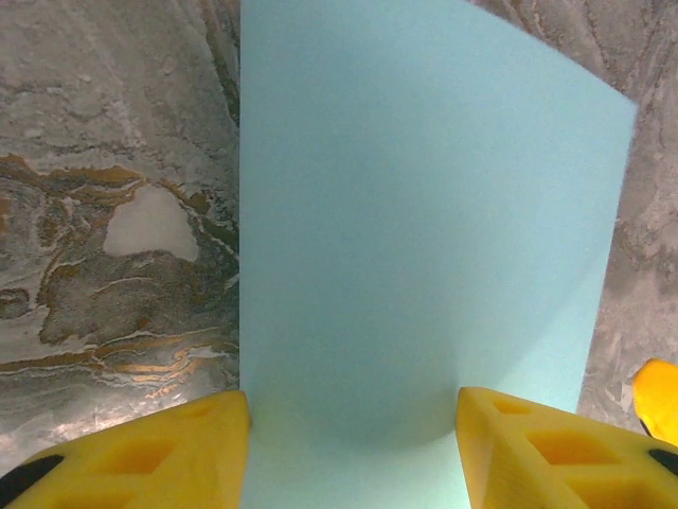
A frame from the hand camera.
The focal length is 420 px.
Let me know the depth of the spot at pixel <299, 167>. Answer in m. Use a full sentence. Along the camera's viewing axis, the spot at pixel <299, 167> is 0.095 m out.
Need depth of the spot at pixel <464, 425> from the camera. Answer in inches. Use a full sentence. Relative to the camera, the spot at pixel <464, 425> sits at a depth of 3.4 in.
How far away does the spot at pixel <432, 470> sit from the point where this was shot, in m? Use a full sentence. The spot at pixel <432, 470> appears at a camera distance of 0.106 m.
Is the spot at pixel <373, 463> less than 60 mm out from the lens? no
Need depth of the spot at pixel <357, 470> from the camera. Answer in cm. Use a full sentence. From the viewpoint of this photo, the spot at pixel <357, 470> is 10.1 cm away.
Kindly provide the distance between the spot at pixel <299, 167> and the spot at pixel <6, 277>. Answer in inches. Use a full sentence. The vector from the spot at pixel <299, 167> to the spot at pixel <6, 277> has a length of 2.6 in.
